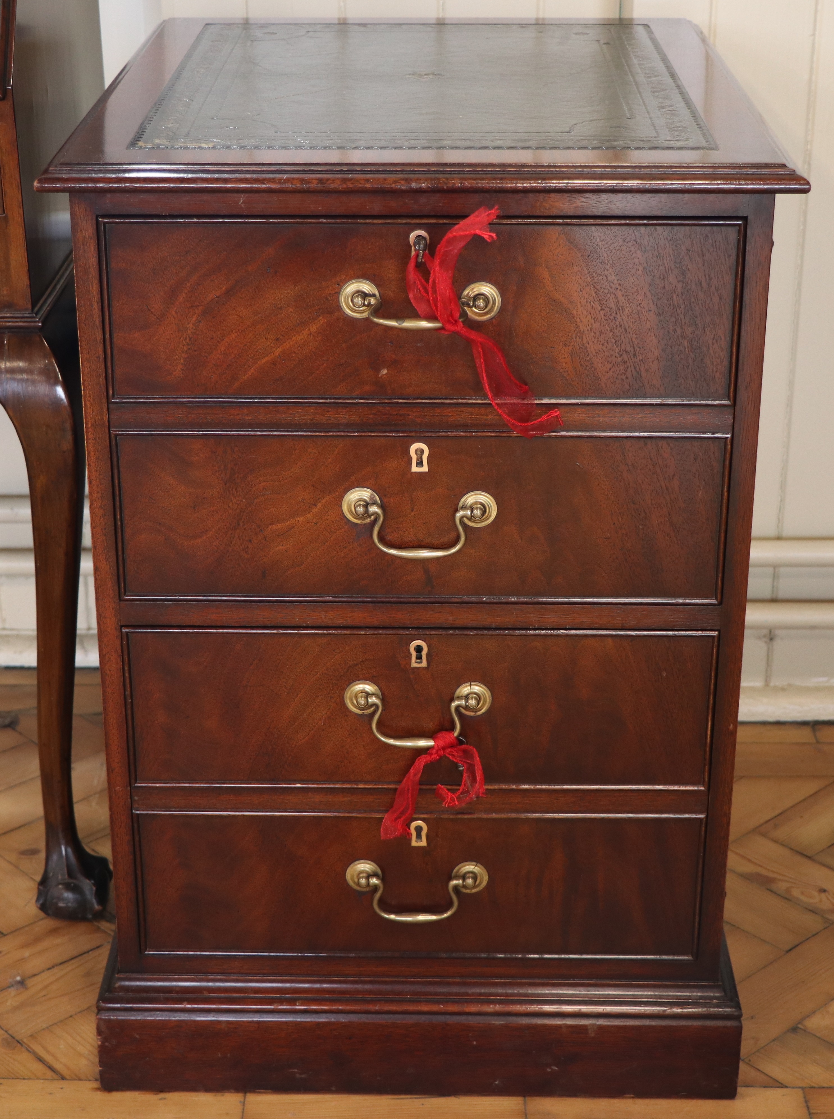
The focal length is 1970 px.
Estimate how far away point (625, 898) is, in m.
1.44
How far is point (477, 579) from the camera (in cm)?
136.3
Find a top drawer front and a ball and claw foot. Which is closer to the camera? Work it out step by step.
Top drawer front: at (324, 353), depth: about 130.3 cm
Ball and claw foot: at (74, 885), depth: about 162.9 cm
Comparison: 130.3 < 162.9
Answer: top drawer front
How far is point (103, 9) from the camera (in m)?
1.73
